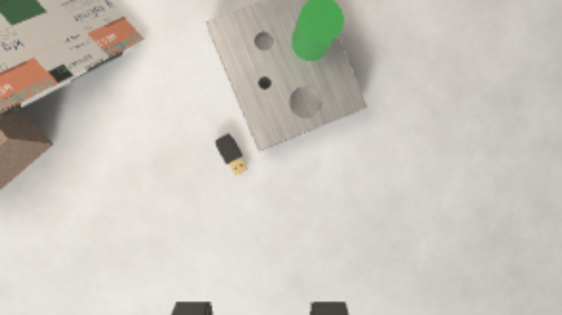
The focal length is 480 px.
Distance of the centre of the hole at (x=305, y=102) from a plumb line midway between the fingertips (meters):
0.101 m
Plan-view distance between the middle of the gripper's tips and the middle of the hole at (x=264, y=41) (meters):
0.139 m
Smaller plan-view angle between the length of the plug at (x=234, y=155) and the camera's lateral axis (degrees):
61°
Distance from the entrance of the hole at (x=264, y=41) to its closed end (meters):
0.013 m
